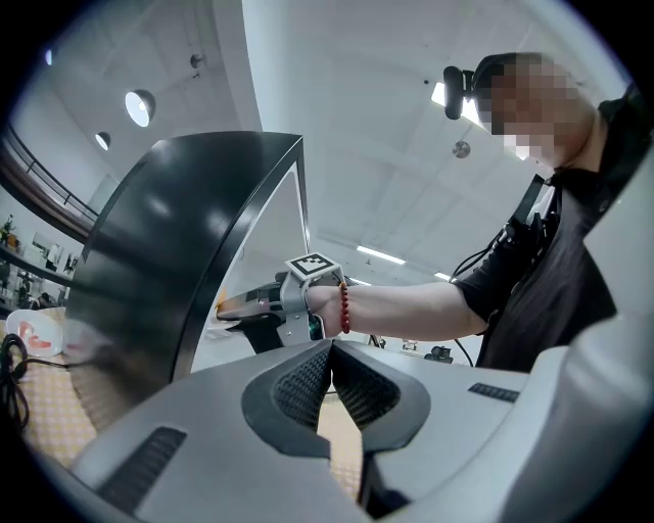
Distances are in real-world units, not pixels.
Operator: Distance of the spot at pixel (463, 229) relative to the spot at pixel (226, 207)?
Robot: Around 4.40 metres.
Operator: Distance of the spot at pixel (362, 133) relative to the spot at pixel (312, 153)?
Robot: Around 0.89 metres.
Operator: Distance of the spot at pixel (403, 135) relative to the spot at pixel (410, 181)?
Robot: Around 0.89 metres.
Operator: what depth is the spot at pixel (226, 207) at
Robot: Around 0.12 metres.
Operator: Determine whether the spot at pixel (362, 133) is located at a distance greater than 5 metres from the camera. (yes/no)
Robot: No.
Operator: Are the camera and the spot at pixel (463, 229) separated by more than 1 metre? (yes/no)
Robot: Yes.
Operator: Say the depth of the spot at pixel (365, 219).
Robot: Around 3.80 metres.
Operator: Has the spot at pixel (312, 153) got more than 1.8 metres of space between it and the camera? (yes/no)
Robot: Yes.
